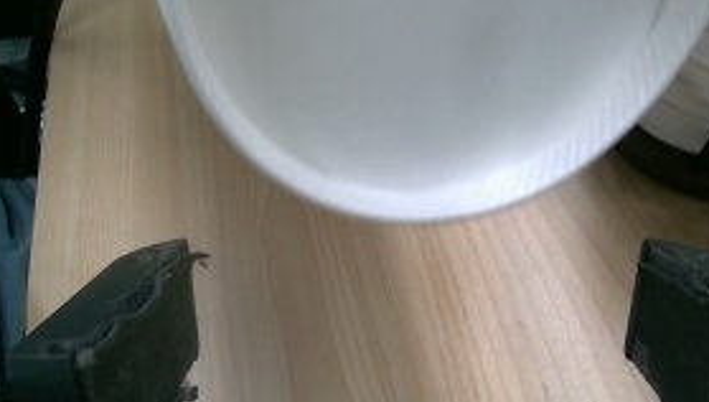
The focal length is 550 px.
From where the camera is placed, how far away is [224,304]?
23.6 centimetres

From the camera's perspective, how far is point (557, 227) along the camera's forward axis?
0.228 meters

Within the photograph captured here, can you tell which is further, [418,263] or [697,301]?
[418,263]

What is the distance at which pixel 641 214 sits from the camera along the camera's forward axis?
0.225m

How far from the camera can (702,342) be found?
0.076 meters

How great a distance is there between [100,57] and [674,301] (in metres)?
0.348

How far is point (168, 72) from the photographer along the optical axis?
1.072 feet

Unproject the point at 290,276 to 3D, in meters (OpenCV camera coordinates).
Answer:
(-0.027, 0.033, 0.238)

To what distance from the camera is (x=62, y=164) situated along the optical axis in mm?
300

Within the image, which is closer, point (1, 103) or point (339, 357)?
point (339, 357)

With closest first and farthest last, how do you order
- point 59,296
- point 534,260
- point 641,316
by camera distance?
point 641,316, point 534,260, point 59,296

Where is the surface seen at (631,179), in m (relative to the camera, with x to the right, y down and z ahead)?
(0.119, -0.009, 0.235)

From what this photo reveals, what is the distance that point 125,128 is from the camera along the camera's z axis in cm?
30.7

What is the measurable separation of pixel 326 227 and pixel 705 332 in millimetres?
183

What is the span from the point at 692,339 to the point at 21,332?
25.8 centimetres

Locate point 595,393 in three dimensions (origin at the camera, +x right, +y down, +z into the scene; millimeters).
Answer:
(86, 68, 190)

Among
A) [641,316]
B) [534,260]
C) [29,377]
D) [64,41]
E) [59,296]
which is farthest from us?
[64,41]

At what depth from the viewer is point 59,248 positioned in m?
0.269

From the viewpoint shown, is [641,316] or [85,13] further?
[85,13]

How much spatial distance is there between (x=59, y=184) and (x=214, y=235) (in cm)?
10.0

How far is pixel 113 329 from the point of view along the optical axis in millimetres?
69

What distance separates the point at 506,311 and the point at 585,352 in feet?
0.105

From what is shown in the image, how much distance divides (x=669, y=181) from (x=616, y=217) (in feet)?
0.085
